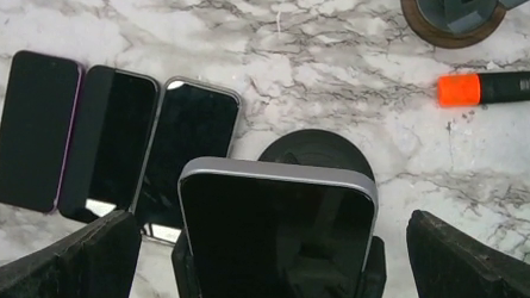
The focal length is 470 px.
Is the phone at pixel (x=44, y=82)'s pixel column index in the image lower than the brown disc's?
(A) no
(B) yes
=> (B) yes
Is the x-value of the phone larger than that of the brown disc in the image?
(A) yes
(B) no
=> (B) no
